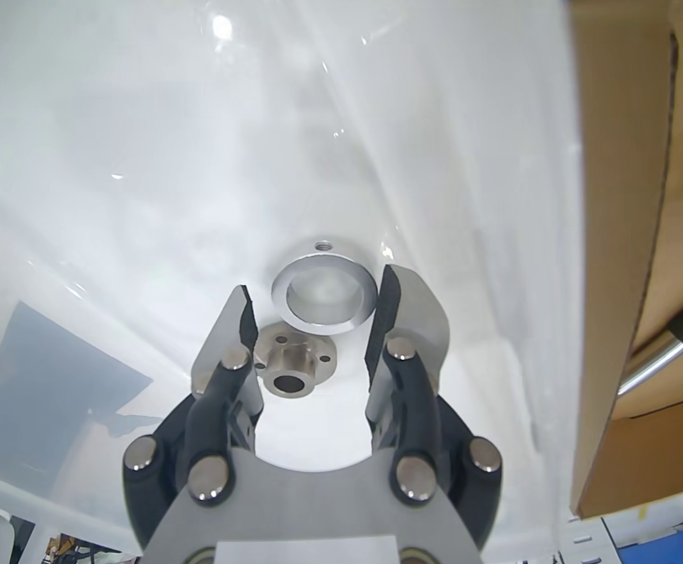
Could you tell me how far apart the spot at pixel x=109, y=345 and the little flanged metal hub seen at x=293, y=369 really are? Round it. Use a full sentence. The real-world distance between the spot at pixel x=109, y=345 and the little flanged metal hub seen at x=293, y=369 is approximately 14 centimeters.
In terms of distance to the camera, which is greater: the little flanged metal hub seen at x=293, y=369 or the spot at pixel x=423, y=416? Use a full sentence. Comparing how far the little flanged metal hub seen at x=293, y=369 and the spot at pixel x=423, y=416 are from the camera, the farther is the little flanged metal hub seen at x=293, y=369.
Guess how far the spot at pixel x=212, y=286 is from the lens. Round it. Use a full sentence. The spot at pixel x=212, y=286 sits 15 centimeters from the camera.
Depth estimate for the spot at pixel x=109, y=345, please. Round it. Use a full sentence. The estimated depth of the spot at pixel x=109, y=345 from the camera is 19 centimeters.
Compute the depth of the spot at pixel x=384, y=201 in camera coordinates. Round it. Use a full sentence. The depth of the spot at pixel x=384, y=201 is 12 centimeters.
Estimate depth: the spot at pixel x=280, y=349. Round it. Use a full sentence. From where the picture was taken, the spot at pixel x=280, y=349 is about 17 centimeters away.
